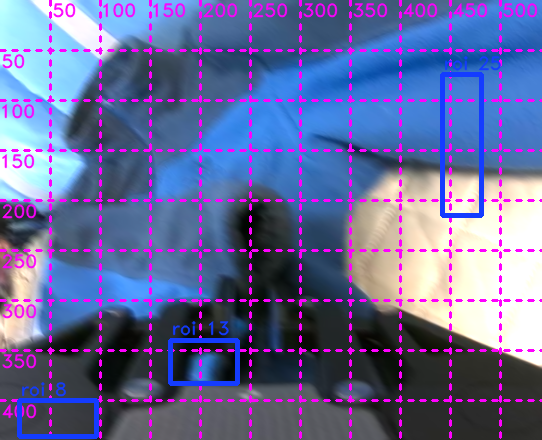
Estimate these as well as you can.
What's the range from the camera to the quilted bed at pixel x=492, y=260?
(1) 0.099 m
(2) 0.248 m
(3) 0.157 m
(3)
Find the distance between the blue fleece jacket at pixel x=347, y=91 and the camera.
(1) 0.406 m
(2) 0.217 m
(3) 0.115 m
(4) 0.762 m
(2)
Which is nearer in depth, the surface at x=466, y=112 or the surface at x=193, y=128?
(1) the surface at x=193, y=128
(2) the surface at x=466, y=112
(2)
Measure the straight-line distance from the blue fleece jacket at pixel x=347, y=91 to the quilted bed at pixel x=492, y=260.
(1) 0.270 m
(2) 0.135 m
(2)
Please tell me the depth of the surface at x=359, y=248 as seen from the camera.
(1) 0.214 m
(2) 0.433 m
(1)
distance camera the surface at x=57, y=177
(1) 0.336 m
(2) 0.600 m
(2)
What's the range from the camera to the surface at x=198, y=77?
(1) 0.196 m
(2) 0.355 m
(2)
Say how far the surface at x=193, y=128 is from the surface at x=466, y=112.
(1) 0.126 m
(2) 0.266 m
(2)
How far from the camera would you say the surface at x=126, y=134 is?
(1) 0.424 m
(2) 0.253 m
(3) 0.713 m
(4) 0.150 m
(1)
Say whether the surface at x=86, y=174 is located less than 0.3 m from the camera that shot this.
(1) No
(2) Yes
(1)
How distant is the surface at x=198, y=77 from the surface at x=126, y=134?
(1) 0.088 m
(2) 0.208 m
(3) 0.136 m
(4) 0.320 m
(3)
